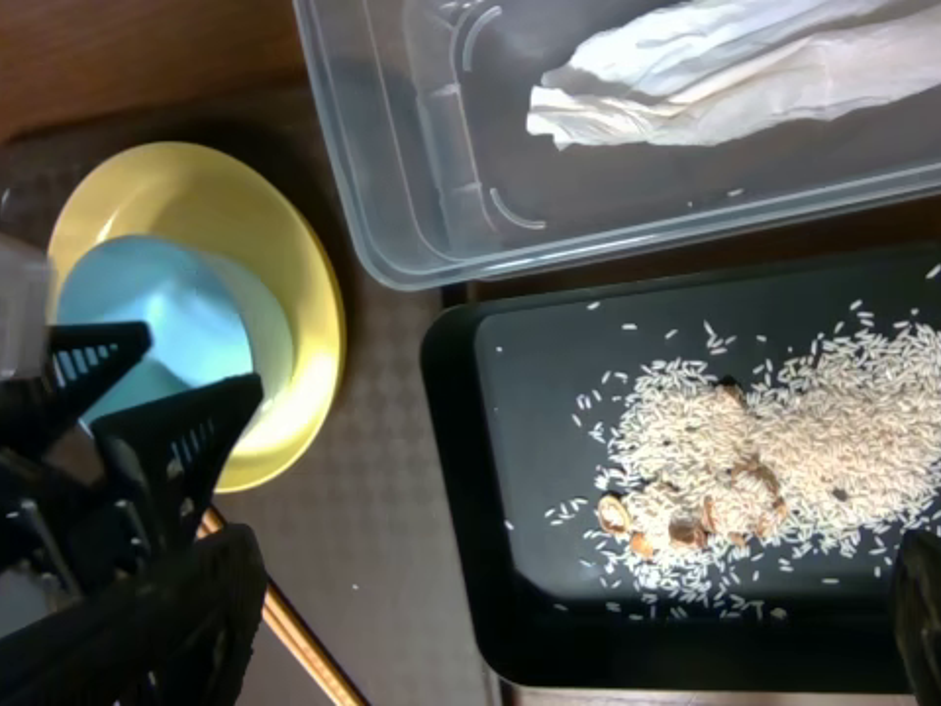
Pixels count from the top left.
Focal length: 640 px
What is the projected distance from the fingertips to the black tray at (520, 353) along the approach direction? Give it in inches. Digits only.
8.4
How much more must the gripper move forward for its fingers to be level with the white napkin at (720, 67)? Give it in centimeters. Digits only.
20.4
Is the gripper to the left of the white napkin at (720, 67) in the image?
yes
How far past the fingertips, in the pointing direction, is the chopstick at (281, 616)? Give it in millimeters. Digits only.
204
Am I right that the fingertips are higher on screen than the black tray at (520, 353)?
no
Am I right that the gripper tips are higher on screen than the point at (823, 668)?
yes
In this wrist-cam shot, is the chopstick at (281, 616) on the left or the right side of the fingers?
left
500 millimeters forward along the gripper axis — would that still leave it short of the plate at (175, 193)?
no
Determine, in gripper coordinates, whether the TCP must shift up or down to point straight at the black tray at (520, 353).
down
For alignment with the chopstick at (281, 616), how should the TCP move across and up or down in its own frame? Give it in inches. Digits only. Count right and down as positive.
[-6.8, 9.0]
